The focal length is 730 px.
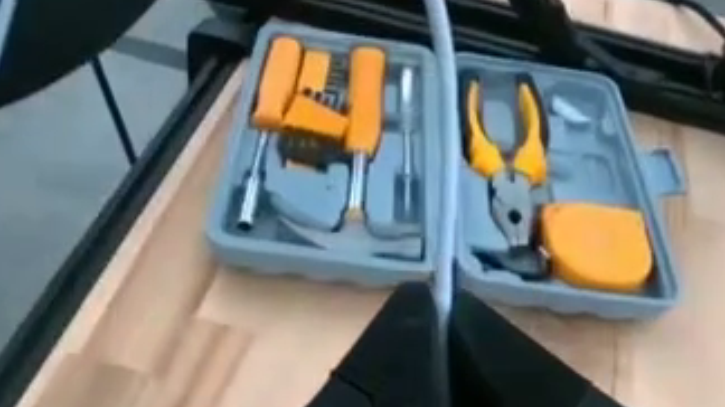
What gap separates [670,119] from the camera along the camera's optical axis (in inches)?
20.49

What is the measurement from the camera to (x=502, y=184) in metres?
0.416

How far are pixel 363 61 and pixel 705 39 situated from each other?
318mm

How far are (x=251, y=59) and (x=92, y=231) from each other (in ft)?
0.495

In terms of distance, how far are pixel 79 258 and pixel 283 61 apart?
0.180 metres

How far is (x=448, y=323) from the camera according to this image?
0.302ft

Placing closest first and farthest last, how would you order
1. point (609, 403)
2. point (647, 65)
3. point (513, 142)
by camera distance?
1. point (609, 403)
2. point (513, 142)
3. point (647, 65)

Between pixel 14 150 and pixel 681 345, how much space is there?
1.340 m

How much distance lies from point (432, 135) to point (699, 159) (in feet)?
0.658

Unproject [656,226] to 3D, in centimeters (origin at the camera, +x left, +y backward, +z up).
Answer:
(-16.6, -40.6, -1.3)

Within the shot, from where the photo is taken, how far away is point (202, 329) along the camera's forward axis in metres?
0.348

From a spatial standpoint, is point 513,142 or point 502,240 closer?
point 502,240

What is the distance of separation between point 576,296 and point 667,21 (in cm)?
35.9

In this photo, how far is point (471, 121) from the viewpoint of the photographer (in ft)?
1.478

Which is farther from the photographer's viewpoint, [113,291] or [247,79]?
[247,79]

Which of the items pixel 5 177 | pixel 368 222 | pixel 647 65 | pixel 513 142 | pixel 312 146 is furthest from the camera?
pixel 5 177

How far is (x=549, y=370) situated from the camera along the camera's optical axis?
0.254ft

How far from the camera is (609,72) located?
0.507m

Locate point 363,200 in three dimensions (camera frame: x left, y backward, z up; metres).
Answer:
(-0.001, -0.397, 0.002)

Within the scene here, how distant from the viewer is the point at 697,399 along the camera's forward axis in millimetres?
360

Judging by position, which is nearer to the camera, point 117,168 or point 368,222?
point 368,222

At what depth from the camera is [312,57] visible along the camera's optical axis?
1.587ft

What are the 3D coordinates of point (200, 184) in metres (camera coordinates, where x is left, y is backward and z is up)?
(0.092, -0.412, 0.011)
